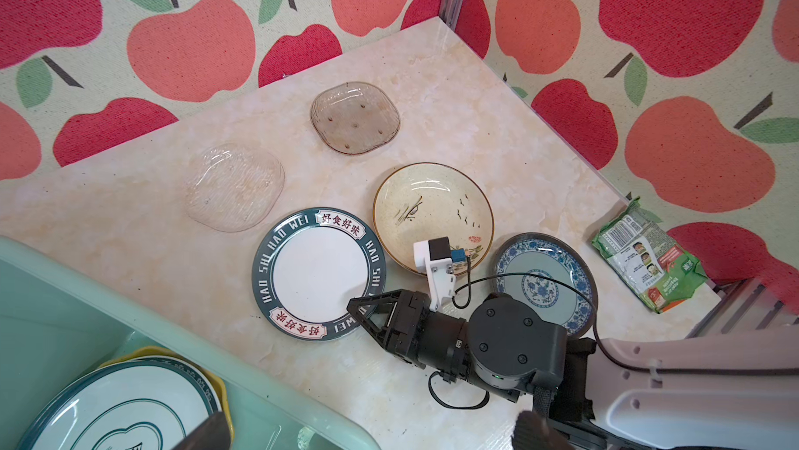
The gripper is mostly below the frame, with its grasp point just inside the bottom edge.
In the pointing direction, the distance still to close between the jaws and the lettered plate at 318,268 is 31 cm.
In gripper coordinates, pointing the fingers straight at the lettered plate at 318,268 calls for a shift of 7 cm left and 11 cm down.
